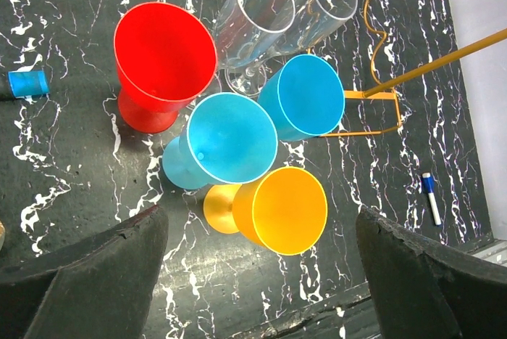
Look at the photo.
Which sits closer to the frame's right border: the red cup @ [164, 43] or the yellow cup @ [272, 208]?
the yellow cup
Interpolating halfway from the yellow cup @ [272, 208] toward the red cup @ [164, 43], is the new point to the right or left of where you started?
left
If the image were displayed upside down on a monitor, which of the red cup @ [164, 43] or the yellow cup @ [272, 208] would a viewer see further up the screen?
the yellow cup
